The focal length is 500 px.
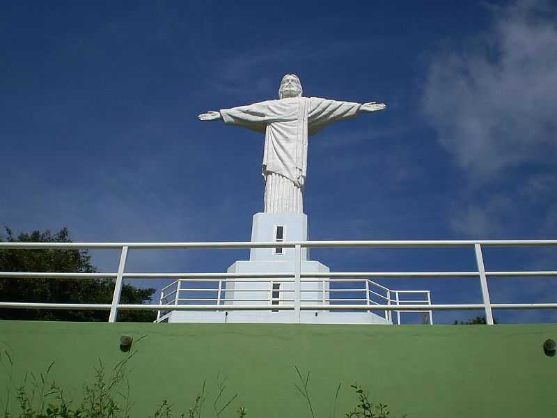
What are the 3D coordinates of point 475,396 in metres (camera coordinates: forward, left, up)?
(4.41, -1.75, -1.67)

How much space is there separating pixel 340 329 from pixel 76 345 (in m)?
2.63

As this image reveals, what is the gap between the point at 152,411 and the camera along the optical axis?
4.57m

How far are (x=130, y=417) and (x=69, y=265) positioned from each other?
70.8ft

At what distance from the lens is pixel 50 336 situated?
16.6 ft

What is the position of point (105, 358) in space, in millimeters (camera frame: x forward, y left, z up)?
(4891, 1703, -1470)

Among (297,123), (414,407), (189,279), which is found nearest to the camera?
(414,407)

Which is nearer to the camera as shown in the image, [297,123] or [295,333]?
[295,333]

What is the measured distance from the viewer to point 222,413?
14.7 feet

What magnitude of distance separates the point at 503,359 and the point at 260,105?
8079mm

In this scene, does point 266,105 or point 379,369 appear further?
point 266,105

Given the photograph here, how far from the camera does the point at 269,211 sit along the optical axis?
33.3 feet

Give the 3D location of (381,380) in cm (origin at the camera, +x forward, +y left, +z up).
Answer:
(454, -94, -156)

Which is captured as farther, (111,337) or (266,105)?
(266,105)

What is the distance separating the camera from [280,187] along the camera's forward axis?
10.4 meters

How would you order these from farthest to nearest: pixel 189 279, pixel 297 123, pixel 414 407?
pixel 297 123 → pixel 189 279 → pixel 414 407

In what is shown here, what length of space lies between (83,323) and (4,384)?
906mm

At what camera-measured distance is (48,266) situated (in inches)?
922

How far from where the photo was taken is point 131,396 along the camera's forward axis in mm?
4664

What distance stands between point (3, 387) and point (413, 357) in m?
3.97

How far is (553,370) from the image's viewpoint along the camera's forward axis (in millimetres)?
4480

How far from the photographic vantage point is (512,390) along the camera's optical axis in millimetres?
4418

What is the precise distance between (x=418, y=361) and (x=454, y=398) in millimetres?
421
